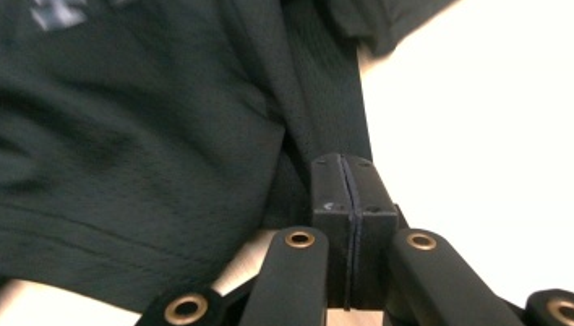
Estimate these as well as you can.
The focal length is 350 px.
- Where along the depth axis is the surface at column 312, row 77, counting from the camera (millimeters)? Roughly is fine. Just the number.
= 164
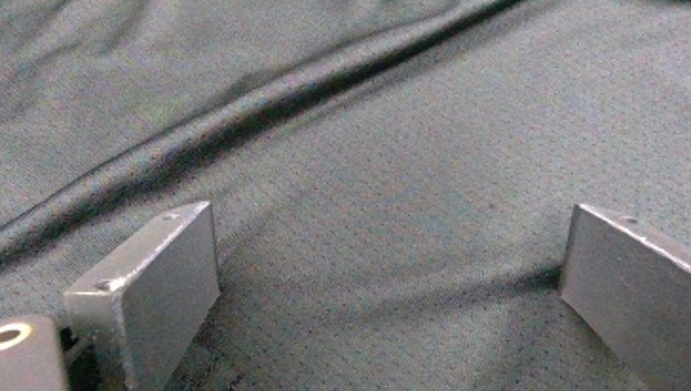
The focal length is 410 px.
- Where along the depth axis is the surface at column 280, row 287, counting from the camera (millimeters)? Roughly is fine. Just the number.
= 93
